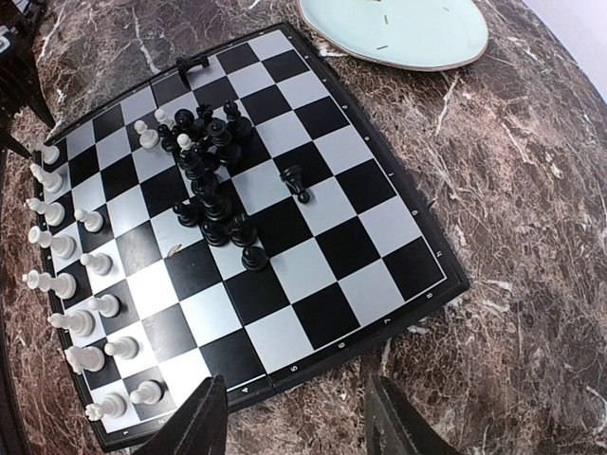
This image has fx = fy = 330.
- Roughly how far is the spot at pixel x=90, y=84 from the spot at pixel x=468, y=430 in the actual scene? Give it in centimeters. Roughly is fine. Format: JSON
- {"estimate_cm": 47}
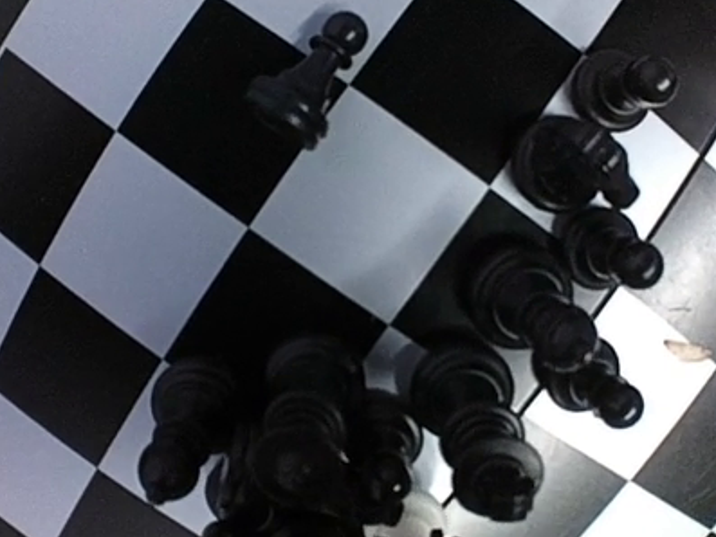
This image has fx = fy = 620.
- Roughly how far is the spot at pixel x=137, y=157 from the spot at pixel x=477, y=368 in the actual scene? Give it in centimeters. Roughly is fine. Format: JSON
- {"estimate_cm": 7}
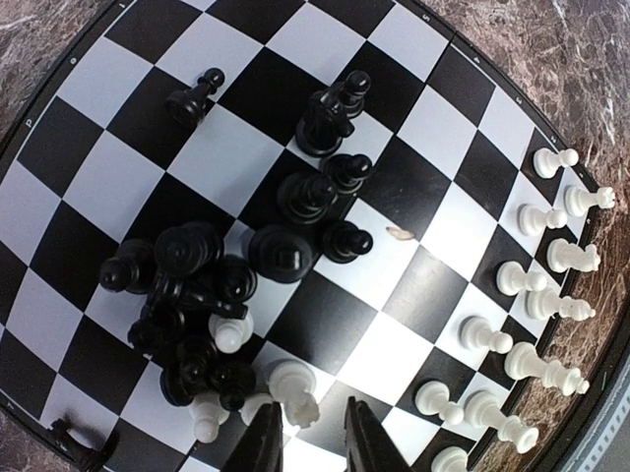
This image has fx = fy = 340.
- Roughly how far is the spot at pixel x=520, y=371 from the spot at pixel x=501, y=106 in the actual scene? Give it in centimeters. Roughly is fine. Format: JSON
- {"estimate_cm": 13}
